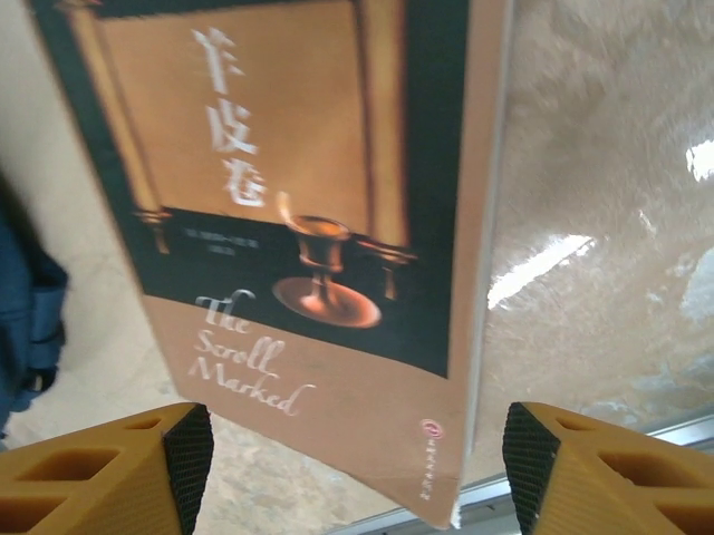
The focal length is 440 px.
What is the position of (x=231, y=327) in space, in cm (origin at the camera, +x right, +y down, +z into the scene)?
(-4.8, 2.5, 17.3)

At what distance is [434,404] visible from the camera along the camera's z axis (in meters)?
0.141

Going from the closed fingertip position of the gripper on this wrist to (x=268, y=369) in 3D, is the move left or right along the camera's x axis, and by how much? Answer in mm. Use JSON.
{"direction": "left", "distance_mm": 35}

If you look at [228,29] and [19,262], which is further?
[19,262]

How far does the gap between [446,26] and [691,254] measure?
8.3cm

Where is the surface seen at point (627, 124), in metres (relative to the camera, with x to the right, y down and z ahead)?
(0.063, -0.033, 0.101)

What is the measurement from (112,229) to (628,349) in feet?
0.620

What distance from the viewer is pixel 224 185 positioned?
0.449ft

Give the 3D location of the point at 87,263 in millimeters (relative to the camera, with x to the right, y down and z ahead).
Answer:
(-132, -1, 215)

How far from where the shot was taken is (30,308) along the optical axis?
0.226 m

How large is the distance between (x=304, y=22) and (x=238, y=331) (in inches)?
4.49

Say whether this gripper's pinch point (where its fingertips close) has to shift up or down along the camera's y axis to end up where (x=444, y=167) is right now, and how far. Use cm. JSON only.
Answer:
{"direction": "up", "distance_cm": 5.7}

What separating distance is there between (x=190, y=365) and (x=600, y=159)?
0.596 feet

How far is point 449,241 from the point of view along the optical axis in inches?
4.44

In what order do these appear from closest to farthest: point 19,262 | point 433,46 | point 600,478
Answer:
1. point 600,478
2. point 433,46
3. point 19,262

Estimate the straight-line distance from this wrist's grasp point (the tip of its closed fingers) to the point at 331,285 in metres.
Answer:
0.053

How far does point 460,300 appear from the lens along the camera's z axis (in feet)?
0.394

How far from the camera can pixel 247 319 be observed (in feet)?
0.545

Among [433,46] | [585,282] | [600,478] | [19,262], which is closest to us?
[600,478]

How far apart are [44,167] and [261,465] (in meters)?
0.189

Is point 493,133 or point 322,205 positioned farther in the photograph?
point 322,205

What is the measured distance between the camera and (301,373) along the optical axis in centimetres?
16.6

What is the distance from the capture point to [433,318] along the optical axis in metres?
0.127

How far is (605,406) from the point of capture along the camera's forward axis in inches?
5.64

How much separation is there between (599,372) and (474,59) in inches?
4.10

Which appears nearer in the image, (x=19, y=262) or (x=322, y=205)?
(x=322, y=205)

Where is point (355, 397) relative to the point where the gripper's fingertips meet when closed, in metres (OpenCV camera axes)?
(0.000, 0.014, 0.065)
